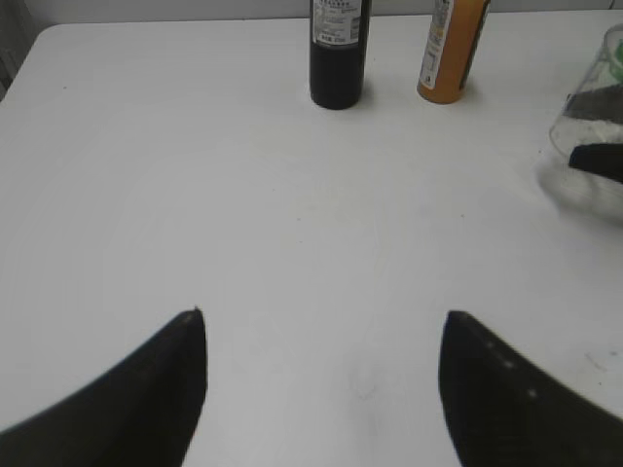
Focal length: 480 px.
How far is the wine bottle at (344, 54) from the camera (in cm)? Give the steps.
Real size ≈ 5.6 cm
Opposite edges: (310, 54), (365, 55)
Size in the image = √((365 − 310)² + (55 − 54)²) = 55 px
Distance from the camera = focal length × real size ÷ size in the image = 480 × 5.6 ÷ 55 = 48.9 cm
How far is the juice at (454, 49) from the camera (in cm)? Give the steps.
Real size ≈ 4.9 cm
Opposite edges: (426, 43), (474, 54)
Size in the image = √((474 − 426)² + (54 − 43)²) = 49 px
Distance from the camera = focal length × real size ÷ size in the image = 480 × 4.9 ÷ 49 = 48.0 cm
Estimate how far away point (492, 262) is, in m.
0.383
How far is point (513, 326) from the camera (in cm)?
34.5
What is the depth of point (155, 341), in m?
0.100
